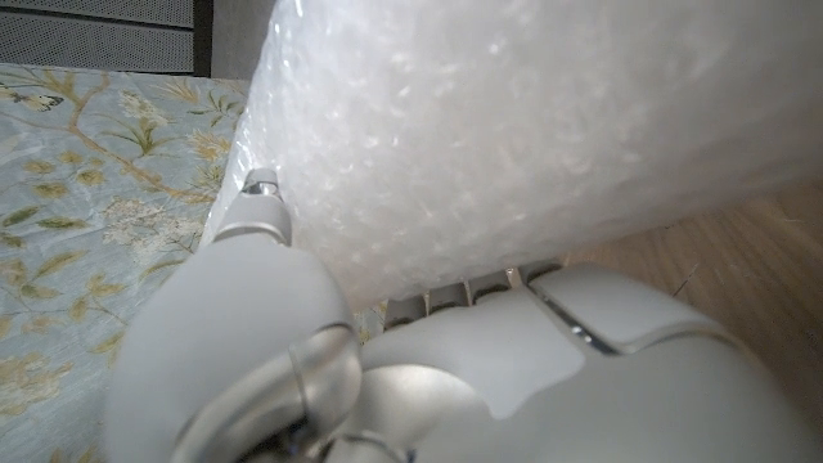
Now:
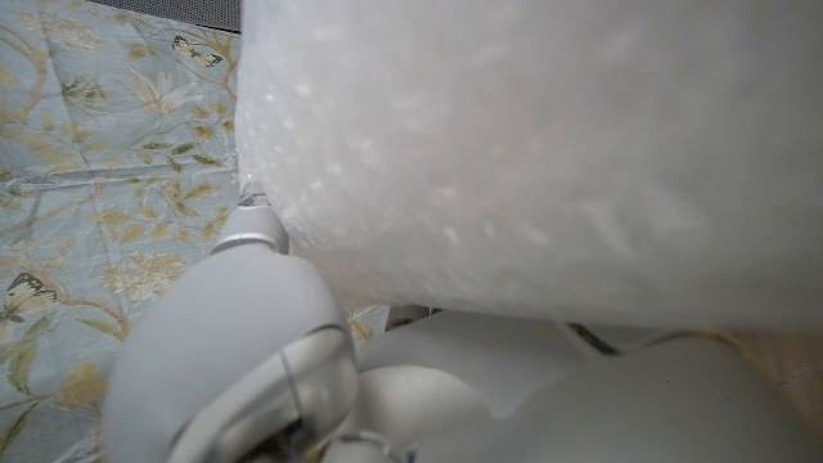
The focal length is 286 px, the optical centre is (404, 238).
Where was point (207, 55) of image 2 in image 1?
[39, 97]
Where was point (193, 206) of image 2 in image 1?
[49, 284]
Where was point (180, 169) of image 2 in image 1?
[20, 242]
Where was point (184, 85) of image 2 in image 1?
[8, 137]
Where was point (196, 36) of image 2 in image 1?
[16, 76]
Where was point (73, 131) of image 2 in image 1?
out of view
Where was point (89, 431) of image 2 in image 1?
out of view
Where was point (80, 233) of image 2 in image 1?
out of view
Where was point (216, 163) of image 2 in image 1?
[77, 224]
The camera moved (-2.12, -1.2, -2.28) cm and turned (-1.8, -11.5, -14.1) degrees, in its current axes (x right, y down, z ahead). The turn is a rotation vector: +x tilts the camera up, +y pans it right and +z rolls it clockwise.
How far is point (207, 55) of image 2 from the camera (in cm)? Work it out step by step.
Same point in image 1: (39, 97)
Lens distortion: small, but non-square pixels can throw off triangulation
Depth ≈ 62.0 cm
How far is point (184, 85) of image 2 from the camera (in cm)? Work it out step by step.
Same point in image 1: (8, 137)
Lens distortion: small, but non-square pixels can throw off triangulation
Depth ≈ 55.6 cm
